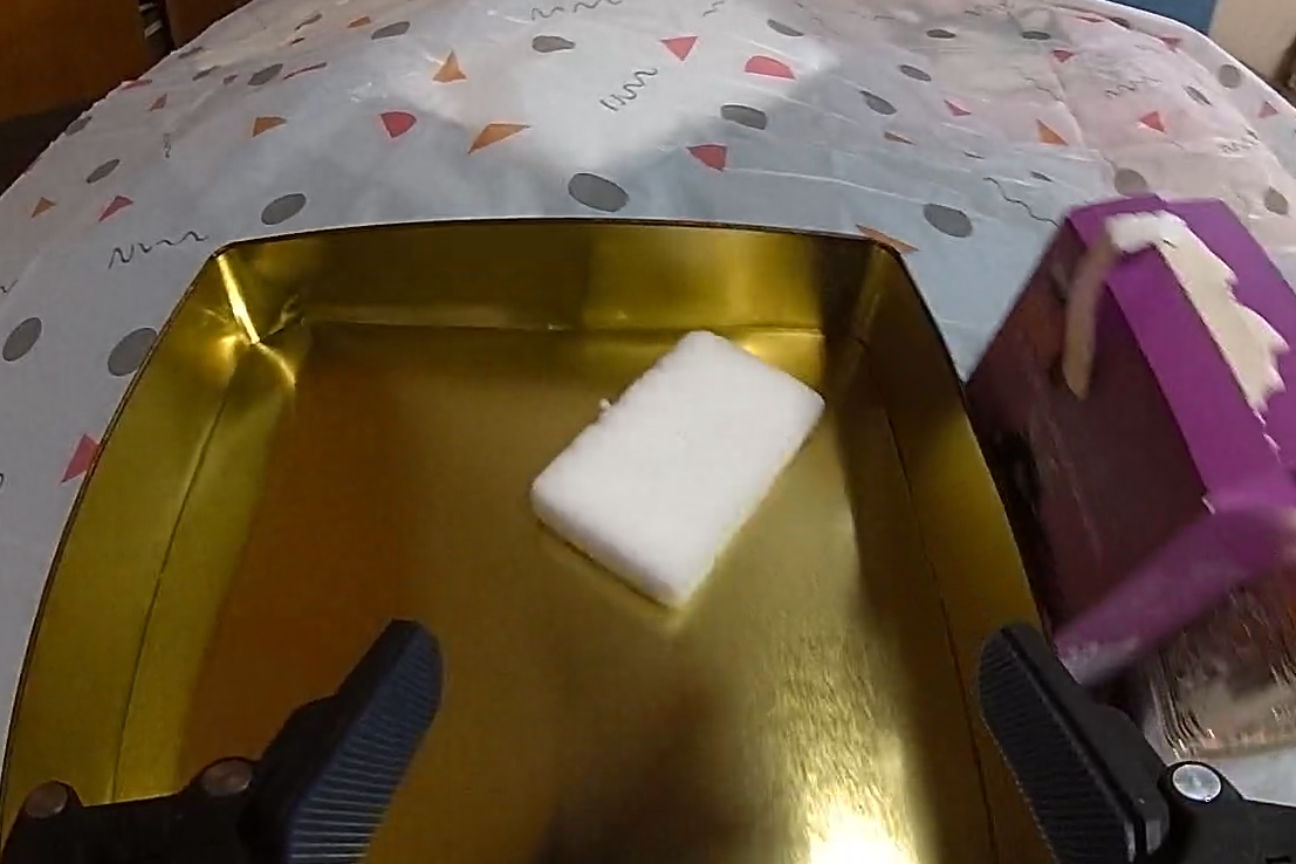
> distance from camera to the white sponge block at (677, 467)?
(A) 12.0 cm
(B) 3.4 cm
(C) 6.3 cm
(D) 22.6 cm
(D) 22.6 cm
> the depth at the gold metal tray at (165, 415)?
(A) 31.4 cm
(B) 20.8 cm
(B) 20.8 cm
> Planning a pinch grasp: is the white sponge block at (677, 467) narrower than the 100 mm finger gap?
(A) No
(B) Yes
(B) Yes
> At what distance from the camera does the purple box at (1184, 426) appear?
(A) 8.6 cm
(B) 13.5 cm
(B) 13.5 cm
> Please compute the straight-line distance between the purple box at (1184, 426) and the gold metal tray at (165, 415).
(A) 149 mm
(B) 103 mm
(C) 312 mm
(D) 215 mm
(C) 312 mm
